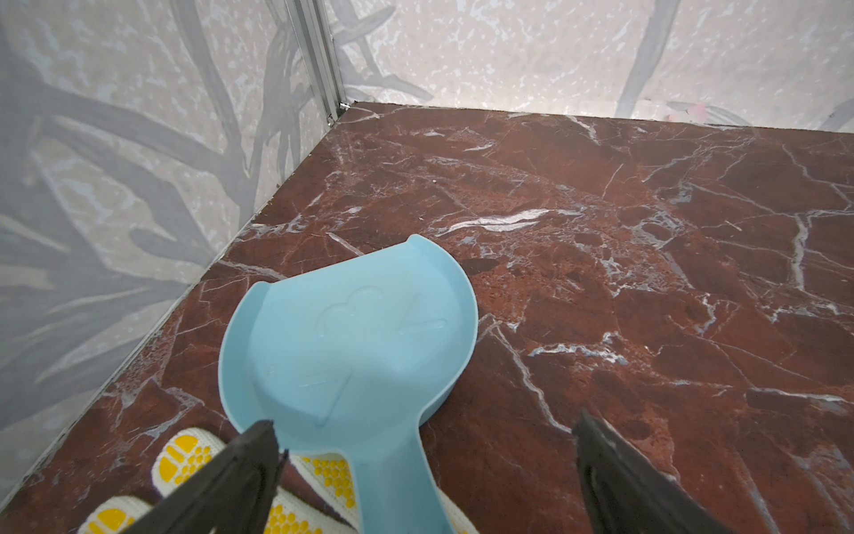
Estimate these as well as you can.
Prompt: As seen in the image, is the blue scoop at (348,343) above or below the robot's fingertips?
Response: Above.

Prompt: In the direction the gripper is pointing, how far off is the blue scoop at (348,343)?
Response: Approx. 3.2 inches.

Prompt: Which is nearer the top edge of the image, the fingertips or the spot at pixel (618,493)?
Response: The fingertips.

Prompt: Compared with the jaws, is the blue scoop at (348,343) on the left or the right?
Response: Left!

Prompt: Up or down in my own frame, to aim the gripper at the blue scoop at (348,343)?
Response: Down.

